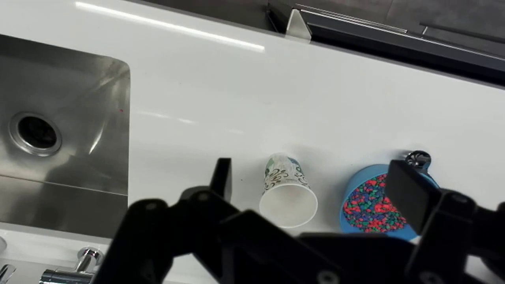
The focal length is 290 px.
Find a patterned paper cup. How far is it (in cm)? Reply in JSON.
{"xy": [289, 204], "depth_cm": 47.9}
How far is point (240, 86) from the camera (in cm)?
46.2
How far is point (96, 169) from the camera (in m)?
0.741
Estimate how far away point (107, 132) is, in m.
0.691
